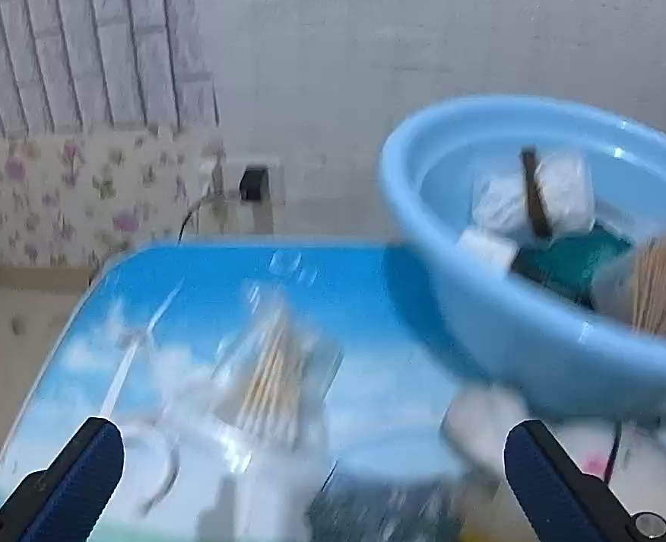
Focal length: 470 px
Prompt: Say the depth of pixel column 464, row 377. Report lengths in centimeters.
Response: It's roughly 24.0cm from the lens.

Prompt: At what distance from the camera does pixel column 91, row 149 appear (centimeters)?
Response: Close to 83.4cm.

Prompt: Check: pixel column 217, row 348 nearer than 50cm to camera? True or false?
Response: true

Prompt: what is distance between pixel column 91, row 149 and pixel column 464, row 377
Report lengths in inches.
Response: Around 34.2in.

